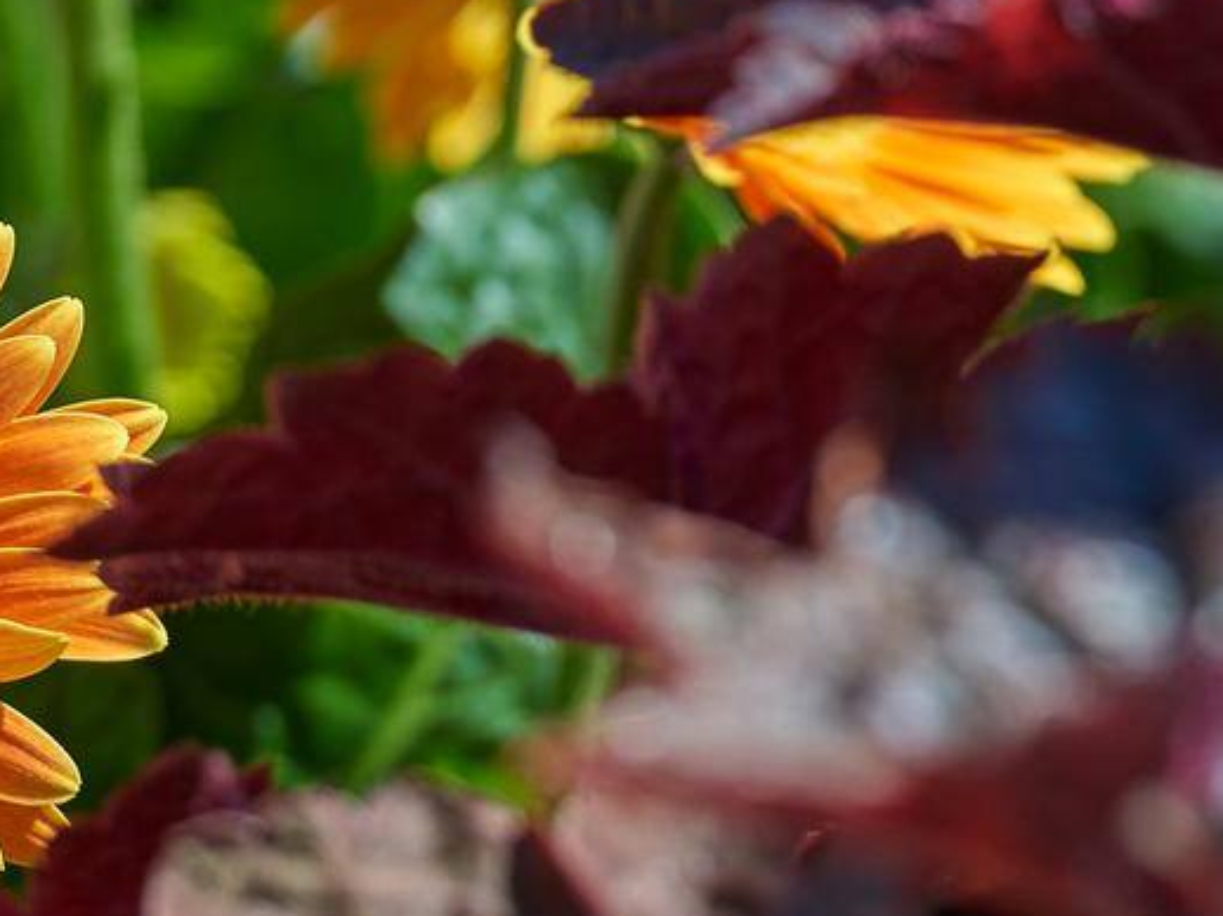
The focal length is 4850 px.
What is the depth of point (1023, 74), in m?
0.390
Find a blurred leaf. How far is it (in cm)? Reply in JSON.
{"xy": [511, 263], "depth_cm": 59.8}
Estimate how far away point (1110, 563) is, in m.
0.344
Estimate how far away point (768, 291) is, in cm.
43.0
